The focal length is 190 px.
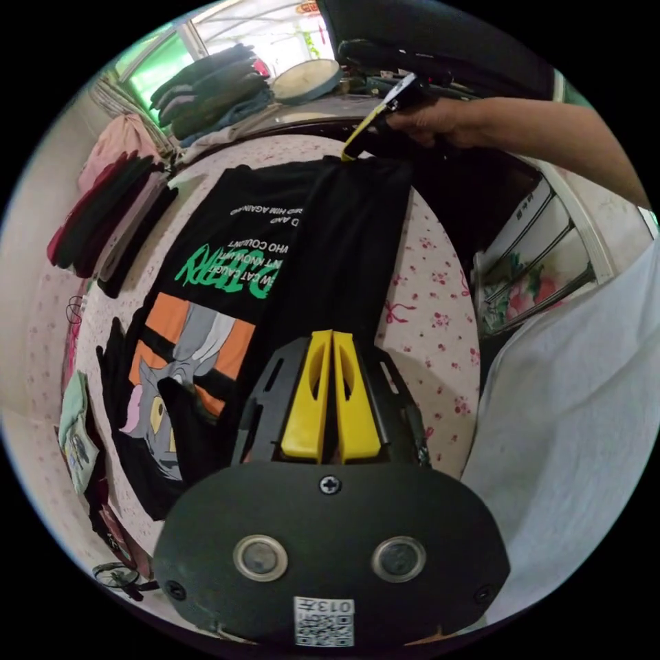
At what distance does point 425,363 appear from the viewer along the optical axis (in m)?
0.196

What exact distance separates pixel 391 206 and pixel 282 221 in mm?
173

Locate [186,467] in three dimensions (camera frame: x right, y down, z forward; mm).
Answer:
(-203, 183, 180)

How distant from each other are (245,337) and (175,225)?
0.497 metres

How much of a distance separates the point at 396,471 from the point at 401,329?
0.179m

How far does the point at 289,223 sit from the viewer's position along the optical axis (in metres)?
0.271

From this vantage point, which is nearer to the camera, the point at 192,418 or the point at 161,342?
the point at 192,418

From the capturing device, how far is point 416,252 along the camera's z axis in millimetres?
228

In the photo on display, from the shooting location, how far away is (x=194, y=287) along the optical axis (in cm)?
28.6

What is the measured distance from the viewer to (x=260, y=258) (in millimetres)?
264

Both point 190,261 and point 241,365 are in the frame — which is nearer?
point 241,365

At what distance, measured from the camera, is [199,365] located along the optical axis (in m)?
0.249

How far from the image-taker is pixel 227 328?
0.829 ft

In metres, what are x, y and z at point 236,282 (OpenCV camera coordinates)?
(-0.146, -0.079, 0.265)

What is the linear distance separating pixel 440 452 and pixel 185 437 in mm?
318

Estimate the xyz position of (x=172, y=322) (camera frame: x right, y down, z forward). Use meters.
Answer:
(-0.296, -0.022, 0.282)

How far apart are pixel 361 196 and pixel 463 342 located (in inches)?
10.20

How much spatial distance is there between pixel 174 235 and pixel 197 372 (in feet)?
1.386

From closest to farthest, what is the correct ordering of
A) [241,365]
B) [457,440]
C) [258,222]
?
[457,440]
[241,365]
[258,222]

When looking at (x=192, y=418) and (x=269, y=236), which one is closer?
(x=192, y=418)

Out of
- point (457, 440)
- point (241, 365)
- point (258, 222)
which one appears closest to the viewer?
point (457, 440)

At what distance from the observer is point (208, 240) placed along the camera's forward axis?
12.29 inches

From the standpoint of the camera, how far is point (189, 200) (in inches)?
16.70
